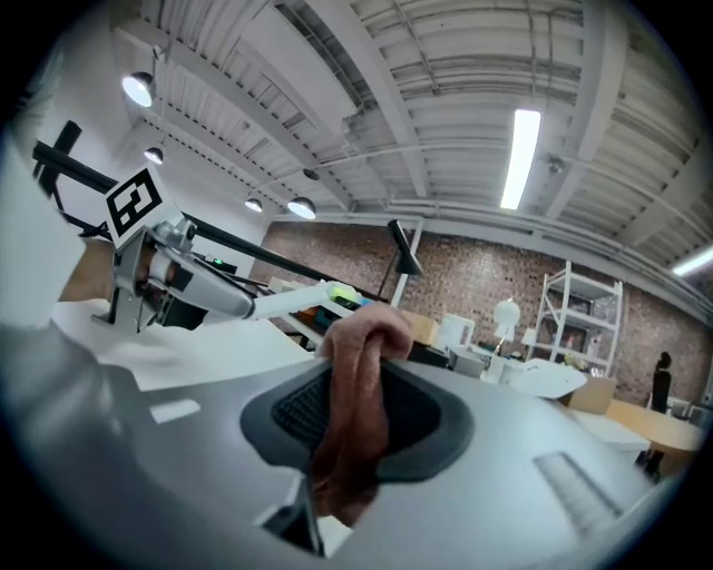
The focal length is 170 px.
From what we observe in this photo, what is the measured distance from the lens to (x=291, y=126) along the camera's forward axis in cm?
207.9

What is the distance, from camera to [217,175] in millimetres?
3795

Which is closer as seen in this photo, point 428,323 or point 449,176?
point 428,323

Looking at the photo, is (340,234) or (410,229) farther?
(340,234)

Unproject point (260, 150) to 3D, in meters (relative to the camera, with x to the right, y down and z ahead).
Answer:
(-2.175, -2.791, 2.861)

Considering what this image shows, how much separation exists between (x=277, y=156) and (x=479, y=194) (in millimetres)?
3971

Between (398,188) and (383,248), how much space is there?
1.163 metres

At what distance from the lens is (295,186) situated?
13.281 feet

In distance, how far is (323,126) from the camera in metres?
1.791

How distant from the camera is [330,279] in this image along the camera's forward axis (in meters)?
1.535

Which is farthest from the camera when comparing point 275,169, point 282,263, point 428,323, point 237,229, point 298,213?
point 237,229

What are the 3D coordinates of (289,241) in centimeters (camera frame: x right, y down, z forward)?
(-218.8, -114.0, 498.1)

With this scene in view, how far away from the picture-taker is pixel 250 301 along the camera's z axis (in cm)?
14.1

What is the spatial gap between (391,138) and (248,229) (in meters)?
5.381

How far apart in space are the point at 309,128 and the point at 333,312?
2981mm

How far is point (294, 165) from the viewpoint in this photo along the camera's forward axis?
3.171 meters

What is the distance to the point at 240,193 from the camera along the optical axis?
452.8 centimetres
